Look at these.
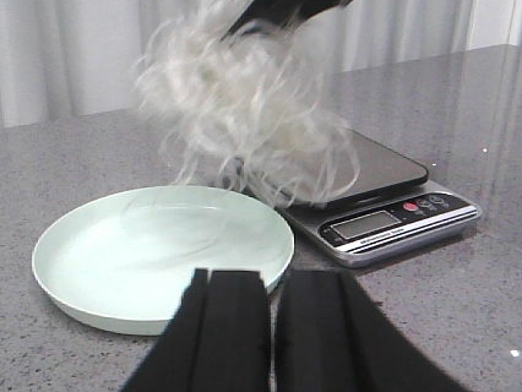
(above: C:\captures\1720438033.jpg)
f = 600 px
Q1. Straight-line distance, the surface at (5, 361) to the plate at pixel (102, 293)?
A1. 7.4 centimetres

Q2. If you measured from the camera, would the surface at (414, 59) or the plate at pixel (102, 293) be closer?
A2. the plate at pixel (102, 293)

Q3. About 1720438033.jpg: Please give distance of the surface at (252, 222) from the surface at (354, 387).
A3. 40.3 centimetres

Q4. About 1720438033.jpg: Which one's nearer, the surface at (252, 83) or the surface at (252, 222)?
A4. the surface at (252, 83)

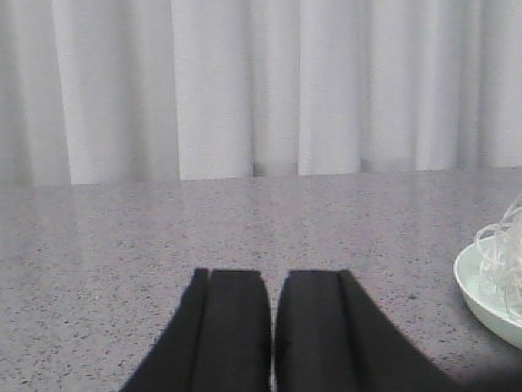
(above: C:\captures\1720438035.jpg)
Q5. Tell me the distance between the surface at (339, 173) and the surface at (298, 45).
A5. 16.1 centimetres

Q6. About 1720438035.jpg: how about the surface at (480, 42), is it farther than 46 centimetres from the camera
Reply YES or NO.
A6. YES

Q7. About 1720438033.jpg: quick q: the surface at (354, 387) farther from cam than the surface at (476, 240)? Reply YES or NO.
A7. NO

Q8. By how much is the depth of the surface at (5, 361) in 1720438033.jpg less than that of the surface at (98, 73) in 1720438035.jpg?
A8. 35.8 centimetres

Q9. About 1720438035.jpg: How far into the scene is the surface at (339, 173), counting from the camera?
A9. 73.4 centimetres

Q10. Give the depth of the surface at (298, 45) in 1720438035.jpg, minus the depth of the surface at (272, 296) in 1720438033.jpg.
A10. 29.6 centimetres

